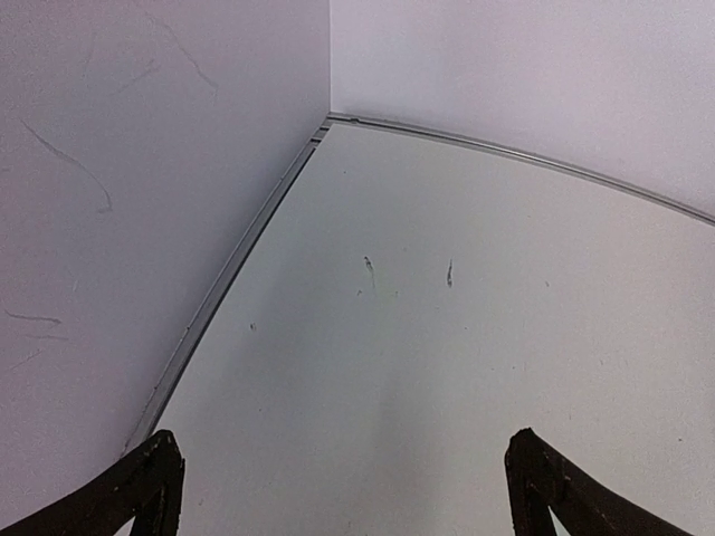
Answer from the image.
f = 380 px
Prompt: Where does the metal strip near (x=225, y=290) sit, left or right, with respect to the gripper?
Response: Left, no doubt.

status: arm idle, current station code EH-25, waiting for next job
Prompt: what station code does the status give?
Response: EH-25

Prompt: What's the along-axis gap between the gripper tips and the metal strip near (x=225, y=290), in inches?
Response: Roughly 7.1 in.

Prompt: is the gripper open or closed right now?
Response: it's open

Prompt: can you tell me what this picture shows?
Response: a plain, pale surface with a few dark scuff marks, bordered by grey strips and light walls with some scratches, with two black gripper fingers at the bottom.

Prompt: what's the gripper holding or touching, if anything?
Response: it doesn't look like it's holding anything, there's just bare surface between the fingers.

